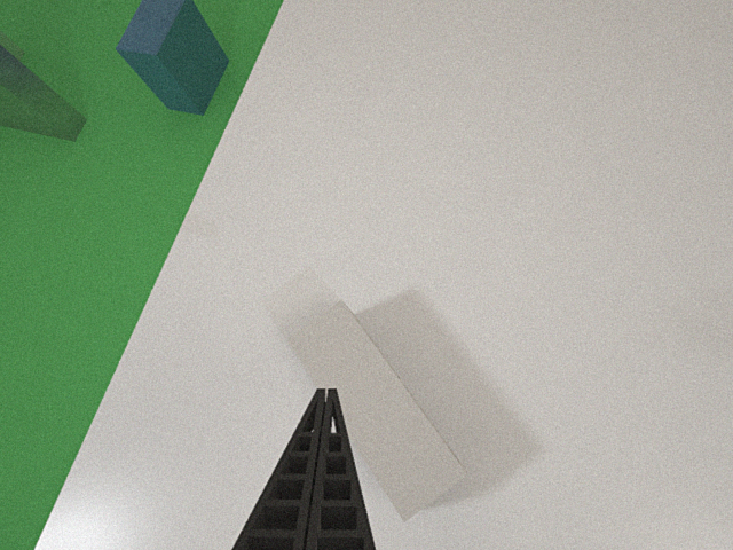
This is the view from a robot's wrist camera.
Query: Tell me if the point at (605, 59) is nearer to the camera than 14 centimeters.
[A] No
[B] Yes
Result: A
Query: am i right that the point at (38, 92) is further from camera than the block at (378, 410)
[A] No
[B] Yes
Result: B
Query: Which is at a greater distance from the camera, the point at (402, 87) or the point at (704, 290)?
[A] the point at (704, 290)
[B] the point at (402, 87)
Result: B
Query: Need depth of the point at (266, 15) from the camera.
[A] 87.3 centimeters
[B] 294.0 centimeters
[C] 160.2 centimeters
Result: C
